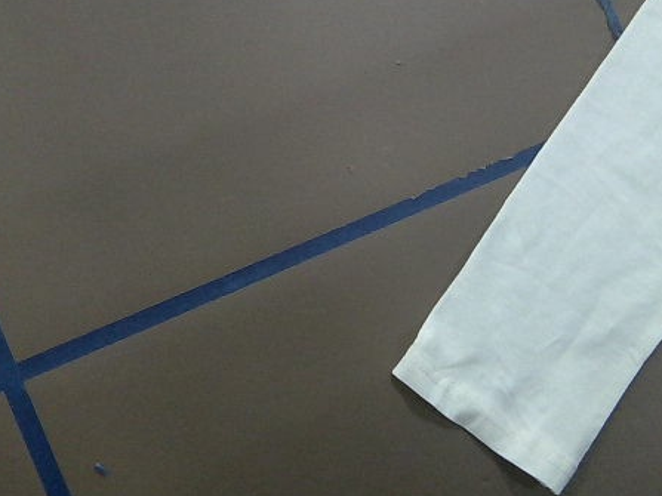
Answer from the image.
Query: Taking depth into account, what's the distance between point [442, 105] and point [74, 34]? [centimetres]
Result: About 20.7 centimetres apart.
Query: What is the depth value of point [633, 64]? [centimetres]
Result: Estimated at 42.8 centimetres.
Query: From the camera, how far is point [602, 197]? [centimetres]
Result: Estimated at 41.5 centimetres.
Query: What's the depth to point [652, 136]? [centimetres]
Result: Maybe 42.5 centimetres.
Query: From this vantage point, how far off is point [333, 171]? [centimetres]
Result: Point [333, 171] sits about 38.8 centimetres away.
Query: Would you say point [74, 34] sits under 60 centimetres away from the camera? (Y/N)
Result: Y
